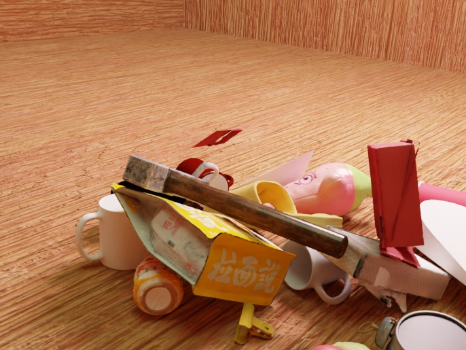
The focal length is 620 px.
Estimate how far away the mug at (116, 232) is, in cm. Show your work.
Edge pixels: (98, 200), (136, 267)
True span ≈ 11.0 cm
Span in pixels = √((136 − 98)² + (267 − 200)²) = 77 px
Depth = focal length × true span ÷ span in pixels = 620 × 11.0 ÷ 77 = 88.6 cm
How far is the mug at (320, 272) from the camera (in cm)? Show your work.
Edge pixels: (282, 248), (349, 276)
True span ≈ 10.3 cm
Span in pixels = √((349 − 282)² + (276 − 248)²) = 73 px
Depth = focal length × true span ÷ span in pixels = 620 × 10.3 ÷ 73 = 87.5 cm
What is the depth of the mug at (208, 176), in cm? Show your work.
Edge pixels: (181, 161), (232, 184)
True span ≈ 10.2 cm
Span in pixels = √((232 − 181)² + (184 − 161)²) = 56 px
Depth = focal length × true span ÷ span in pixels = 620 × 10.2 ÷ 56 = 112.9 cm
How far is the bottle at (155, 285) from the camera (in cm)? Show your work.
Edge pixels: (151, 255), (151, 315)
True span ≈ 7.8 cm
Span in pixels = 315 − 255 = 60 px
Depth = focal length × true span ÷ span in pixels = 620 × 7.8 ÷ 60 = 80.6 cm
